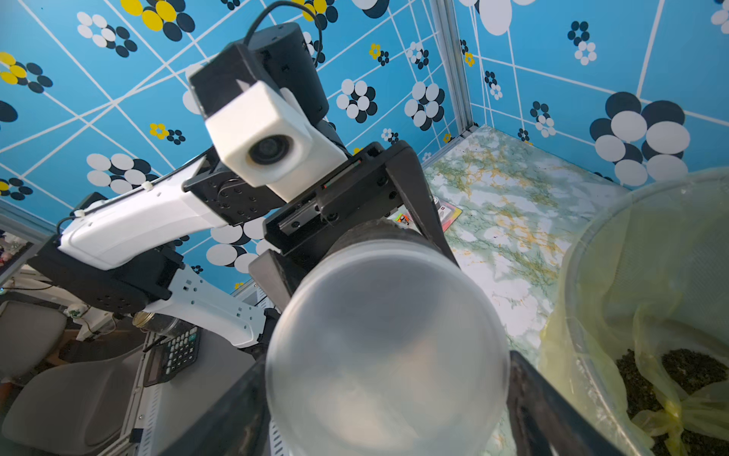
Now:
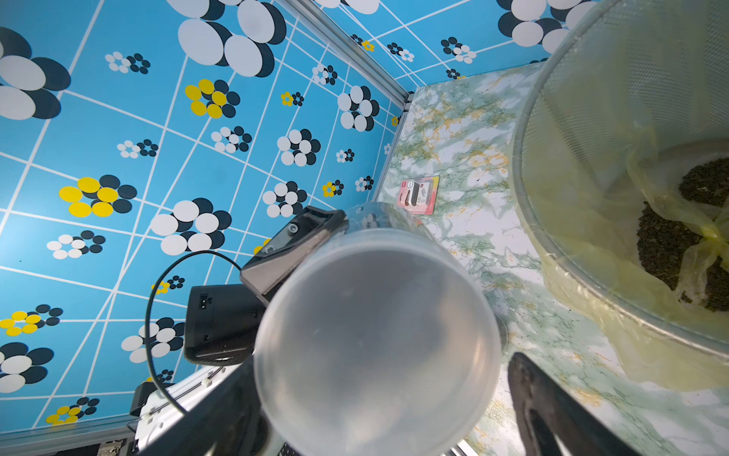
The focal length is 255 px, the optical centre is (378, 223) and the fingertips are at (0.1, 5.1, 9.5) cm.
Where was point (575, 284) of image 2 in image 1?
[587, 385]
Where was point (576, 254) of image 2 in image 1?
[599, 361]
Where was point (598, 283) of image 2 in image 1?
[609, 397]
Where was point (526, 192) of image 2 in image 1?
[577, 279]
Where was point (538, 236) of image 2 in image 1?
[571, 324]
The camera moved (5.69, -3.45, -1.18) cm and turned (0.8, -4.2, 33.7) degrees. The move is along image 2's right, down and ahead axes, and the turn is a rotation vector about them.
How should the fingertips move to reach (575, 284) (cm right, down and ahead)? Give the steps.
Match in image 1: (587, 385)
Lens distortion: small
With the camera's turn undone = (587, 385) rotated by (-0.8, 4.2, -33.7) degrees = (683, 241)
Parallax in x = 683 - 575 = 108 px
Pixels from centre = 683 - 378 = 305 px
Depth = (focal length * move right - pixels from centre * move ahead) / parallax = (255 * 5.69 - 305 * (-1.18)) / 108 = (1450.95 - (-359.9)) / 108 = 1810.85 / 108 = 16.8 cm
Right of the camera ~ 12.9 cm
Down from the camera ~ 3.8 cm
Offset = (right, down, depth) - fingertips = (12.9, 3.8, 16.8) - (0.1, 5.1, 9.5) = (12.8, -1.3, 7.3) cm
If I closed now, would that point be between the fingertips? no
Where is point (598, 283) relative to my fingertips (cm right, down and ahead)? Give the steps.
Match in image 1: (609, 397)
Lens distortion: small
With the camera's turn undone = (609, 397) rotated by (-0.8, 4.2, -33.7) degrees = (713, 239)
Parallax in x = 713 - 598 = 115 px
Pixels from centre = 713 - 378 = 335 px
Depth = (focal length * move right - pixels from centre * move ahead) / parallax = (255 * 5.69 - 335 * (-1.18)) / 115 = (1450.95 - (-395.3)) / 115 = 1846.25 / 115 = 16.1 cm
Right of the camera ~ 13.9 cm
Down from the camera ~ 3.5 cm
Offset = (right, down, depth) - fingertips = (13.9, 3.5, 16.1) - (0.1, 5.1, 9.5) = (13.8, -1.6, 6.6) cm
If I closed now, would that point be between the fingertips? no
